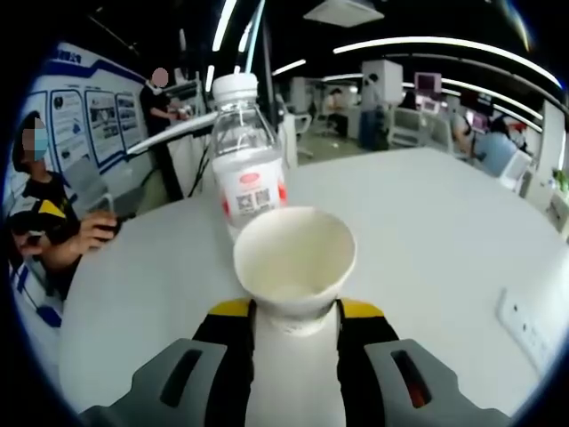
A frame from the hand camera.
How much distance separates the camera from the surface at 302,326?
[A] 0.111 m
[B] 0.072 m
A
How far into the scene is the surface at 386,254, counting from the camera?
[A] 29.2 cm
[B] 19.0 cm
B
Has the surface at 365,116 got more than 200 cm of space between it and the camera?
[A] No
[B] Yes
B
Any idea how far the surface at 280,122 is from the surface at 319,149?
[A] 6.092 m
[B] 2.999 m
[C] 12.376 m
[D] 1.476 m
B
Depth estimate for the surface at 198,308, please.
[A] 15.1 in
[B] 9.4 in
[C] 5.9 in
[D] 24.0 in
C
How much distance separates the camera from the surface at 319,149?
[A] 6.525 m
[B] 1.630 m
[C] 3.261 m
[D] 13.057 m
C
